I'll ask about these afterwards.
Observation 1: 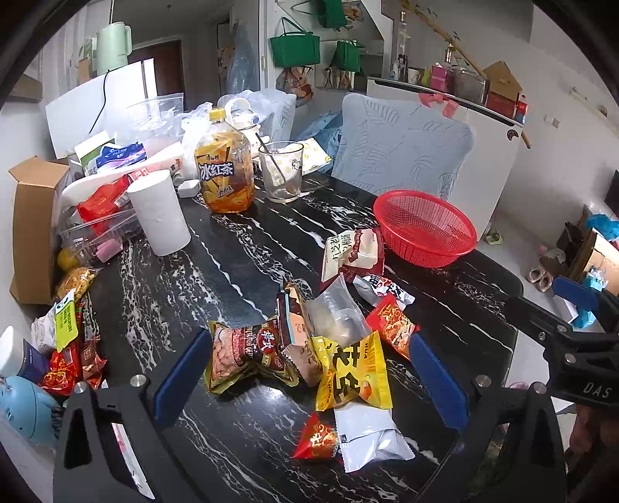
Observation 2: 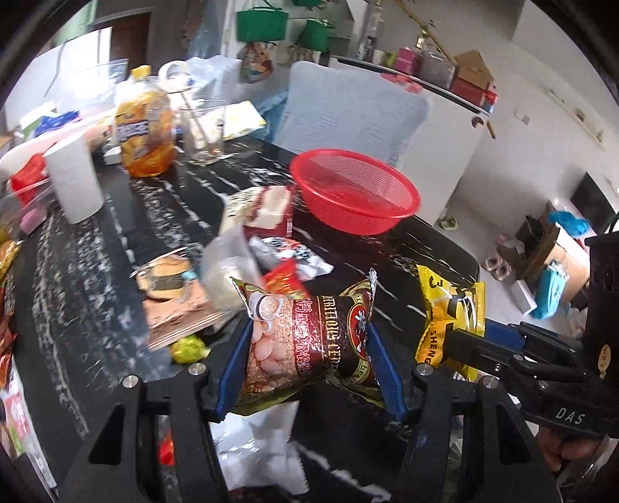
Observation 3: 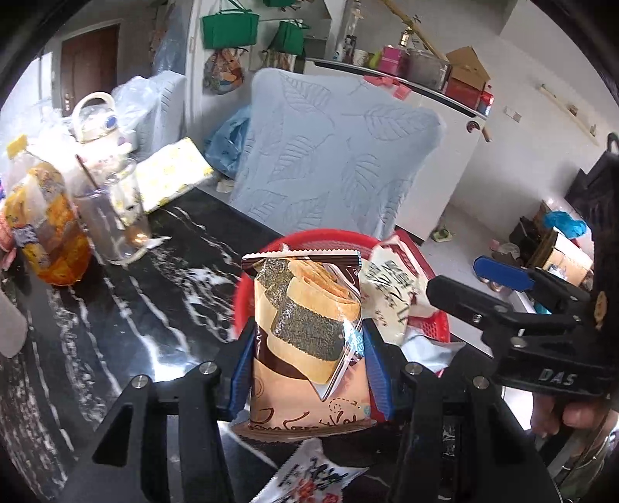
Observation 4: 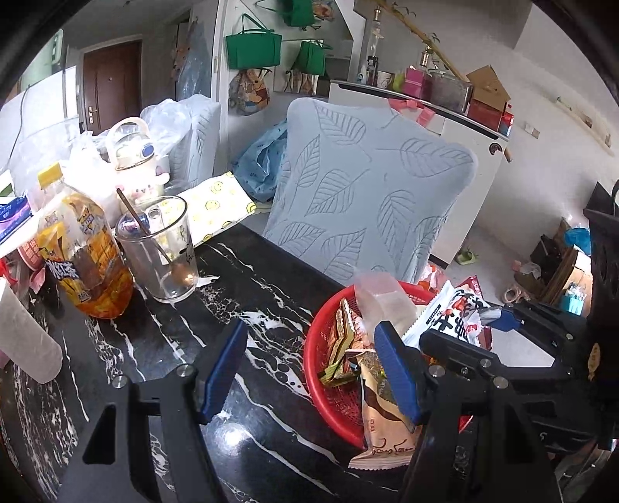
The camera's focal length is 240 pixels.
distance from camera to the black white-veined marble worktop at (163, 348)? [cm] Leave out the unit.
21.4
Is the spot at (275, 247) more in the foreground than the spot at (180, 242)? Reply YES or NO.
NO
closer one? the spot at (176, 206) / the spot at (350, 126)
spot at (176, 206)
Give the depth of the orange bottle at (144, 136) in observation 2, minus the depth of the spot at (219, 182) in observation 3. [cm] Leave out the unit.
-133.0
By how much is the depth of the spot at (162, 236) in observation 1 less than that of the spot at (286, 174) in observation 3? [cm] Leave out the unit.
17.4
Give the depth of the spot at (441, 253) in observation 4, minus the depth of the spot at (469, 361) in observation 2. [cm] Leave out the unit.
138.1
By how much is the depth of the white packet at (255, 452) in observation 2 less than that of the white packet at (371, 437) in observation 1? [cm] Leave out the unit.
4.6
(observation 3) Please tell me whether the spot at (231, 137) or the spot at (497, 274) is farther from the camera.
spot at (231, 137)
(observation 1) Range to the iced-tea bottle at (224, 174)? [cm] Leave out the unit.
37.7
